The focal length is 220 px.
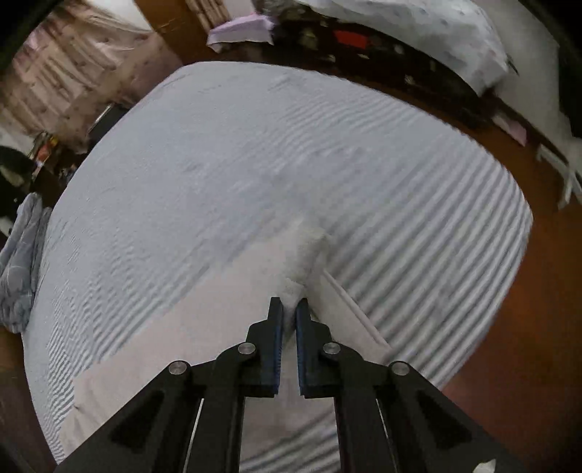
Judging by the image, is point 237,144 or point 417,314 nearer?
point 417,314

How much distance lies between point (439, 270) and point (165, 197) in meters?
0.452

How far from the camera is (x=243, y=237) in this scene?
0.284 m

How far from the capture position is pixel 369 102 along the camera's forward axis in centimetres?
33.7

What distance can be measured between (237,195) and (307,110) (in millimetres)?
220

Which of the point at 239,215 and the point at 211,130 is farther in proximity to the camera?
the point at 211,130

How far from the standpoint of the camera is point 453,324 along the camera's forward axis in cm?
18.3

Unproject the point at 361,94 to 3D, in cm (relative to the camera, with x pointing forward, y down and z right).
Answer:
(35.3, -30.5, 14.1)

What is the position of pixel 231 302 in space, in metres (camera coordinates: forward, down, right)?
(0.233, 0.060, -0.065)

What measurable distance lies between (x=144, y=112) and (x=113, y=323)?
900 millimetres

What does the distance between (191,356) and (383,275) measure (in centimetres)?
22.7

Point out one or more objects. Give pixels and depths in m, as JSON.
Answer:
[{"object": "pants", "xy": [226, 312], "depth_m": 0.228}, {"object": "striped sheet", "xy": [254, 153], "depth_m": 0.348}]

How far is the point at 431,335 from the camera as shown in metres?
0.185

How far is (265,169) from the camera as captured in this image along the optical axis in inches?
12.80

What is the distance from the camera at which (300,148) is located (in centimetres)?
32.4

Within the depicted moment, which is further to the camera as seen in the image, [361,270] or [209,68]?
[209,68]

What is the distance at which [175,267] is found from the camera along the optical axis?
0.293 meters

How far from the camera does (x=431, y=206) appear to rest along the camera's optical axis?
0.771ft
